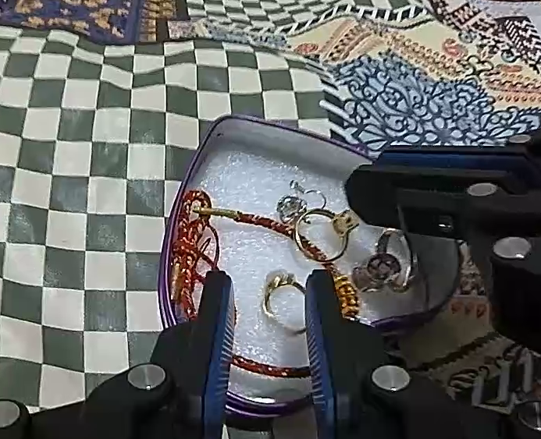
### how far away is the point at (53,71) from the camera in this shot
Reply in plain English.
Its depth is about 18.2 cm.

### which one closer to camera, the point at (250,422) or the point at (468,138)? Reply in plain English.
The point at (250,422) is closer.

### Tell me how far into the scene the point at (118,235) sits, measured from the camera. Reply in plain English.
Close to 16.8 cm.

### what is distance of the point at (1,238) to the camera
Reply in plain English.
It's about 14.9 cm away.

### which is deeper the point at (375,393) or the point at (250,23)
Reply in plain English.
The point at (250,23) is more distant.

